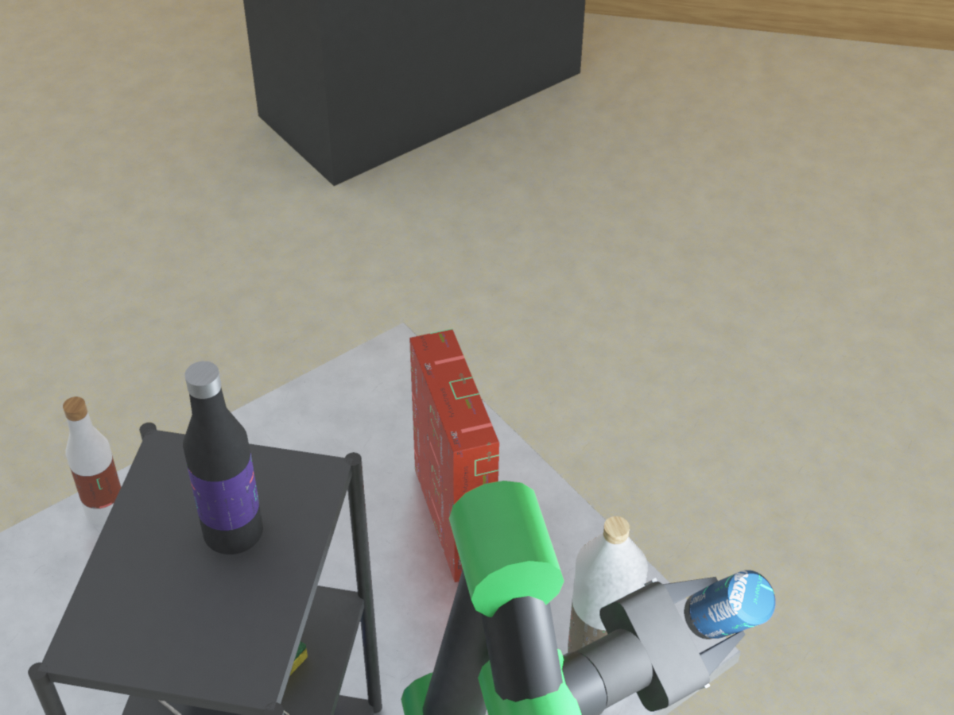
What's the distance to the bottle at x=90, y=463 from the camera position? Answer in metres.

Approx. 1.95 metres

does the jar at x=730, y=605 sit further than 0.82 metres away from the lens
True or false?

True

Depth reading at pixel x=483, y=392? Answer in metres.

Approx. 3.20 metres

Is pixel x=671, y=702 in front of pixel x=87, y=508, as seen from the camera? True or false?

True

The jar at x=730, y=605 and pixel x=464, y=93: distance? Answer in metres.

Approx. 2.45 metres

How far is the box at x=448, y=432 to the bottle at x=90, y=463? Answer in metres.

Approx. 0.52 metres

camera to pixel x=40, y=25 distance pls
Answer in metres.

Approx. 4.21 metres

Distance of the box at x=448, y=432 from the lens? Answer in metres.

Approx. 1.80 metres

